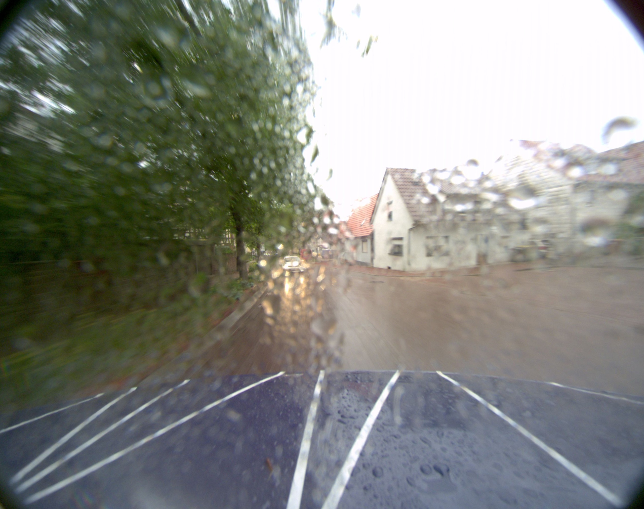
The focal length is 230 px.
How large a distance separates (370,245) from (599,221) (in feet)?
55.4

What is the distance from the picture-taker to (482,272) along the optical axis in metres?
13.1

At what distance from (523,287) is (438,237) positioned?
5752 millimetres

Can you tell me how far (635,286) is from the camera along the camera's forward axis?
846cm

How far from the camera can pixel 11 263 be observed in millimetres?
6653

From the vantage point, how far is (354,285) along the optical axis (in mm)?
11079

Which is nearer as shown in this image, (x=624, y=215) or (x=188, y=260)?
(x=188, y=260)

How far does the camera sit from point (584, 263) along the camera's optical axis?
1404 cm

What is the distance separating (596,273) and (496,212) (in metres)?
5.27

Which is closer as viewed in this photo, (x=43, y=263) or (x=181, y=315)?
(x=181, y=315)

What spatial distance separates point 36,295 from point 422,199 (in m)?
16.1

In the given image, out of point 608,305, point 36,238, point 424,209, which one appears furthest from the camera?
point 424,209

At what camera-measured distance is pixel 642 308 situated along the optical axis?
551 centimetres

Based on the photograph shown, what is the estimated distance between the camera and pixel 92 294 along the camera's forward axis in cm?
711

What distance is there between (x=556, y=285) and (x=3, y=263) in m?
18.5

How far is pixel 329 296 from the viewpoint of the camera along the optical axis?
8.56 metres

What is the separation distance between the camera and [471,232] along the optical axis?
47.3 ft

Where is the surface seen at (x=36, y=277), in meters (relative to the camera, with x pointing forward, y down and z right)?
(4.85, 0.44, -6.14)

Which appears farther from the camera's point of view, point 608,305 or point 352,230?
point 352,230

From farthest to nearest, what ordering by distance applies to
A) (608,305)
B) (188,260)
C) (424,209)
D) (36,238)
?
(424,209) > (188,260) > (36,238) > (608,305)

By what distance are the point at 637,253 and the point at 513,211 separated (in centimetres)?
839

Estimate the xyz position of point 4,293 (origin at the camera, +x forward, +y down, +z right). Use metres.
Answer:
(4.43, 0.72, -6.25)

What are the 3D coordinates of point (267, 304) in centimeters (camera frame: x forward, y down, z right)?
(799, 166, -195)
